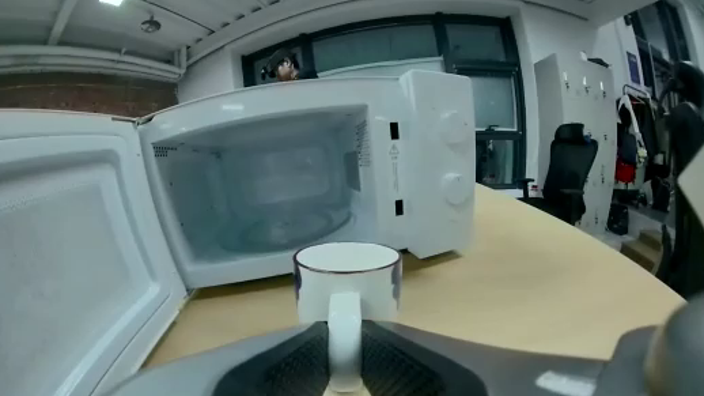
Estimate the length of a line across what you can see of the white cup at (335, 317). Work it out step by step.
Real size ≈ 6.1 cm
Edges: (299, 317), (396, 317)
Size in the image = 396 − 299 = 97 px
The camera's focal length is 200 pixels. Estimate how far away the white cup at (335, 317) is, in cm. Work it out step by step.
Depth = focal length × real size / size in the image = 200 × 6.1 / 97 = 12.6 cm
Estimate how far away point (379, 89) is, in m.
0.23
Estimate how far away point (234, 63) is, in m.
2.18
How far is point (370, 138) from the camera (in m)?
0.25
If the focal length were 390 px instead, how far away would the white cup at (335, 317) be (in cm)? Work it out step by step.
Depth = focal length × real size / size in the image = 390 × 6.1 / 97 = 24.5 cm
